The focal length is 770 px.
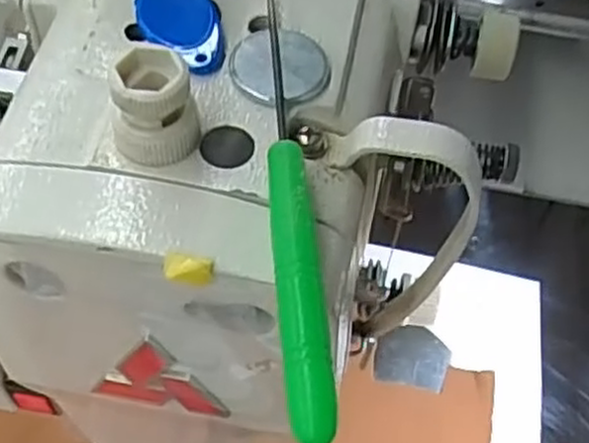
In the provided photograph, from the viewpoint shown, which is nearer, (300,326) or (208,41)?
(300,326)

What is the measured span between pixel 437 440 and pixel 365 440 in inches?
1.49

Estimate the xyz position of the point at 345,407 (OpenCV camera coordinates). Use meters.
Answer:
(0.028, 0.100, 0.414)

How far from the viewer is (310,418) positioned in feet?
0.457

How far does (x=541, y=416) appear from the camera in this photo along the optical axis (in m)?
0.419

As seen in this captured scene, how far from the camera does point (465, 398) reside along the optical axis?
418 mm

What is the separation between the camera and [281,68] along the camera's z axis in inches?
7.36

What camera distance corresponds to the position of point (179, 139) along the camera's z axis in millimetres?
171

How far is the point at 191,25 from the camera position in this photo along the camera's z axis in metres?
0.197

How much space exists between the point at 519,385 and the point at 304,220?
305 millimetres

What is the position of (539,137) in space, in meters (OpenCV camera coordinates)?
(0.172, -0.059, 0.532)

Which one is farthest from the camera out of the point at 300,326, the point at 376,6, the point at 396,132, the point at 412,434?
the point at 412,434

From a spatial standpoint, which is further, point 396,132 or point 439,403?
point 439,403

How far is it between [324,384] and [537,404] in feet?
1.027

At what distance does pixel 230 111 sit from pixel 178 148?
1.8cm

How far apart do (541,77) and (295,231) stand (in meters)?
0.442

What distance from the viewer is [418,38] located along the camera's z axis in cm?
22.8

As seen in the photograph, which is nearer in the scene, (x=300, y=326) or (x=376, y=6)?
(x=300, y=326)

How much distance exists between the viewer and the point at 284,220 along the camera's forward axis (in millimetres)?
161

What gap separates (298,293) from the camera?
0.152 meters

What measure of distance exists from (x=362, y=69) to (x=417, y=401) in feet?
0.850

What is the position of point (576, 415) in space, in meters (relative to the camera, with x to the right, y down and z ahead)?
(0.155, 0.107, 0.420)

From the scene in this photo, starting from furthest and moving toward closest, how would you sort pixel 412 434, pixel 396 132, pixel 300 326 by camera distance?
pixel 412 434 > pixel 396 132 > pixel 300 326
